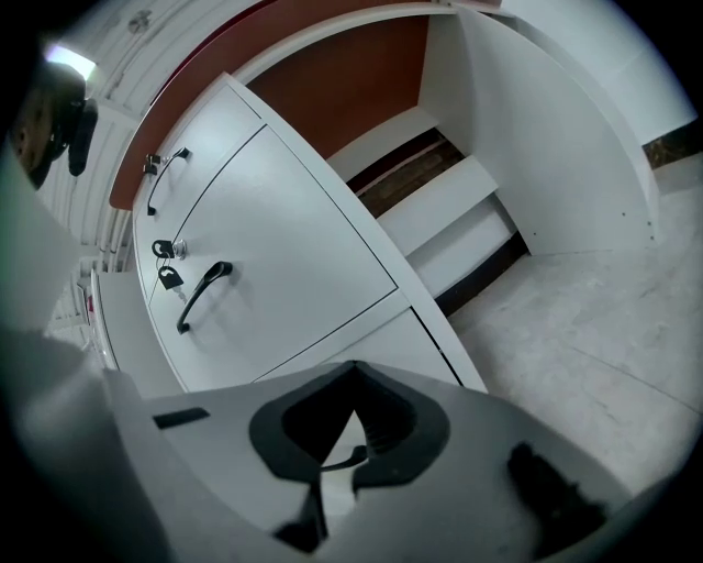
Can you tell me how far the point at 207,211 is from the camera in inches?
4.47

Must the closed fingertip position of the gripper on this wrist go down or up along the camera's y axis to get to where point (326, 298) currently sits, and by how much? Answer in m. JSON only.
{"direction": "up", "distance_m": 0.043}

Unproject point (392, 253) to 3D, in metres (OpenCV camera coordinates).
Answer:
(0.021, -0.016, 0.092)

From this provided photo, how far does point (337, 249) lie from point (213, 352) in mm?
156

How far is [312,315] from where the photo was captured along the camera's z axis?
103 millimetres

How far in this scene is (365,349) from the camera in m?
0.10

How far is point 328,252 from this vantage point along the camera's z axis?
0.321 feet

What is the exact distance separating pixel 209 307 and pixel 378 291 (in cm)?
14.8

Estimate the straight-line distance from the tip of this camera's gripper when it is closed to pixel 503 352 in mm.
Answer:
368

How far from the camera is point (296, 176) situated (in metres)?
0.10

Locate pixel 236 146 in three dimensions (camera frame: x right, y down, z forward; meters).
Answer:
(-0.107, -0.122, 0.105)

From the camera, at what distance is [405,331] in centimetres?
9.4

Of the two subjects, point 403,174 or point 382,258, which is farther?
point 403,174

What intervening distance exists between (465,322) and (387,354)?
50.6cm

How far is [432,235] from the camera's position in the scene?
465 millimetres

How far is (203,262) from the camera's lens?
117 millimetres

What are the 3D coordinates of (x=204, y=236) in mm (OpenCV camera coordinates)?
(-135, -40, 115)

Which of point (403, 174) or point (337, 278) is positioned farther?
point (403, 174)

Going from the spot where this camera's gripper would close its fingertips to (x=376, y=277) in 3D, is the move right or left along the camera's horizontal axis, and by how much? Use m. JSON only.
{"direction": "right", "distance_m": 0.019}

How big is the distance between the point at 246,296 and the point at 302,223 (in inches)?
2.70

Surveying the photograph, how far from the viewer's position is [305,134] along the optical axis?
35.7 centimetres

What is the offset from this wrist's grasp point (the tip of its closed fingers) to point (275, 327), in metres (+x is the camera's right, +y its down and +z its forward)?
(-0.050, -0.021, 0.002)

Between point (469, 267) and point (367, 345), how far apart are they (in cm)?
62.4

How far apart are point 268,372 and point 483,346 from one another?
439 mm

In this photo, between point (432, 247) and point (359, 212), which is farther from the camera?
point (432, 247)
